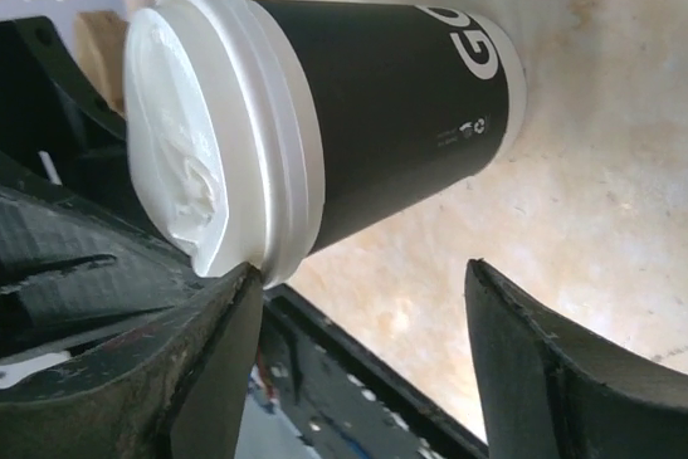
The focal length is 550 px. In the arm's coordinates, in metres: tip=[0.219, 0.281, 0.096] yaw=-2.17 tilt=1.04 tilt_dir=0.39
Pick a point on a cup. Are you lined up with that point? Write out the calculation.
Cup: at (317, 110)
Where the gripper would land if lowered vertically: (561, 203)
Gap right in the picture ≈ -0.005 m
Gap up in the picture ≈ 0.045 m
Picture right, in the arm's axes = (cos(yaw), sin(yaw)) = (cos(-2.17), sin(-2.17)) = (-0.564, -0.826)
Picture up, in the arm's axes = (-sin(yaw), cos(yaw)) = (0.826, -0.564)
Move = gap right × picture right + gap up × picture up = -0.005 × (-0.564, -0.826) + 0.045 × (0.826, -0.564) = (0.040, -0.021) m
New position = tip + move = (0.219, 0.281) + (0.040, -0.021) = (0.259, 0.260) m
Length of the move = √(0.040² + (-0.021)²) = 0.045 m
Lined up (within 0.02 m)? 0.045 ≥ 0.02, so no
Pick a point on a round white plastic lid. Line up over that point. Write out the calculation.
Round white plastic lid: at (224, 145)
Where the gripper would land if lowered vertically: (561, 203)
Gap right in the picture ≈ -0.006 m
Gap up in the picture ≈ 0.039 m
Picture right, in the arm's axes = (cos(yaw), sin(yaw)) = (cos(-2.17), sin(-2.17)) = (-0.564, -0.826)
Picture up, in the arm's axes = (-sin(yaw), cos(yaw)) = (0.826, -0.564)
Move = gap right × picture right + gap up × picture up = -0.006 × (-0.564, -0.826) + 0.039 × (0.826, -0.564) = (0.036, -0.017) m
New position = tip + move = (0.219, 0.281) + (0.036, -0.017) = (0.255, 0.264) m
Length of the move = √(0.036² + (-0.017)²) = 0.040 m
Lined up to begin with (within 0.02 m)? 0.040 ≥ 0.02, so no
